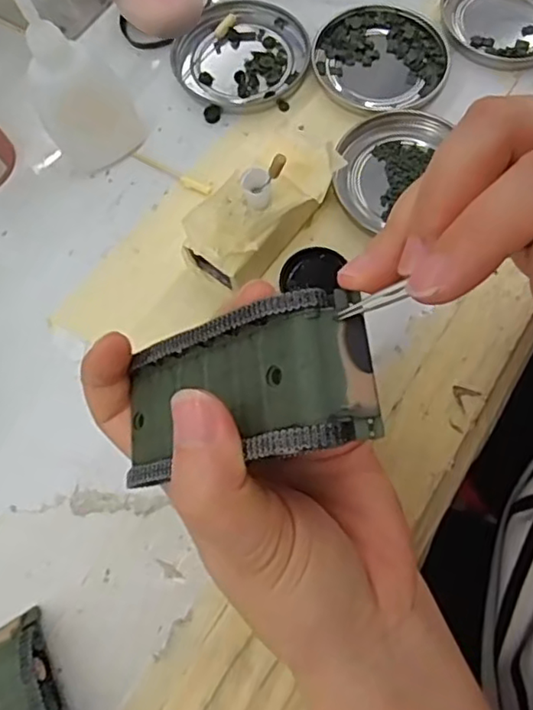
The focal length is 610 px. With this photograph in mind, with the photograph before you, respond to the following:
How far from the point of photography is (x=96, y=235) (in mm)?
324

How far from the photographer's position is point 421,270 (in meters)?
0.150

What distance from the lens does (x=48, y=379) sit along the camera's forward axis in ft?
1.005

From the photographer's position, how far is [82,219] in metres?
0.326

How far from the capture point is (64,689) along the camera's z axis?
27.1 centimetres

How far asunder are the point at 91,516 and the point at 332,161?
0.632ft

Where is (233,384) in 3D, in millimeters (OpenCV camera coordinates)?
(-9, 6, 190)

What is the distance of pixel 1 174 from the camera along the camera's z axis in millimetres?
331

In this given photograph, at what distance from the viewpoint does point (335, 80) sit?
334 mm

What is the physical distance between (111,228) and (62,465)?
0.118 meters

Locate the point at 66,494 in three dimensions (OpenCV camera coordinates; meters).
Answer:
(-0.084, 0.055, 0.291)

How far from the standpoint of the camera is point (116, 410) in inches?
9.11

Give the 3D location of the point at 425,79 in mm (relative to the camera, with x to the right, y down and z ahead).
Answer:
(94, -164, 328)

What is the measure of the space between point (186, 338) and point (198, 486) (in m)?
0.050

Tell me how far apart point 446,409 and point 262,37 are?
0.801 feet

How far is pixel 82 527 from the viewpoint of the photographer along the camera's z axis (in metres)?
0.286
